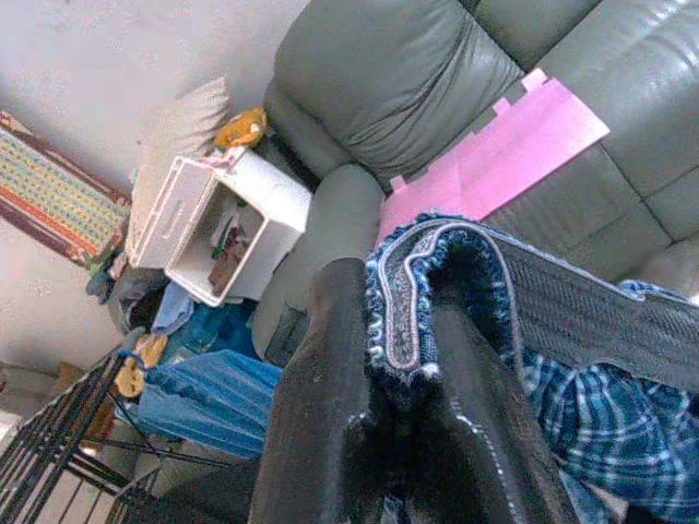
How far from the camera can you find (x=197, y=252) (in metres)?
1.35

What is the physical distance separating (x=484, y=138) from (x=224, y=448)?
94.5 centimetres

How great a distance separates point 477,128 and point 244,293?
2.577 feet

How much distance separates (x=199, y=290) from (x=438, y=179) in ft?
2.38

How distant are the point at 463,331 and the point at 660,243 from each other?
104.4 cm

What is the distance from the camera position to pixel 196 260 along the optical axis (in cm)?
132.9

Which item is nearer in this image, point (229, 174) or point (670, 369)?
point (670, 369)

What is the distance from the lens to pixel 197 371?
2.990 ft

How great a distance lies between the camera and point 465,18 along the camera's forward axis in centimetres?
118.8

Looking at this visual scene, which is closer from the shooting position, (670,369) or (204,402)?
(670,369)

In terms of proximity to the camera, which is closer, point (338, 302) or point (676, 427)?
point (338, 302)

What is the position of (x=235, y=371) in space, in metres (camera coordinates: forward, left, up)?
(0.901, 0.238, -0.228)

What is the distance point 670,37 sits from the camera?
762 millimetres

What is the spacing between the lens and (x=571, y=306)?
0.11m

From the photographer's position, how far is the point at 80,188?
1819mm

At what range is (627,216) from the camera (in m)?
0.84

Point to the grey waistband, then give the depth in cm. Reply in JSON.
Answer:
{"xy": [421, 284], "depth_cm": 7.2}

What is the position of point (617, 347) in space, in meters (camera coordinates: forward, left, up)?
(0.123, -0.075, -0.025)
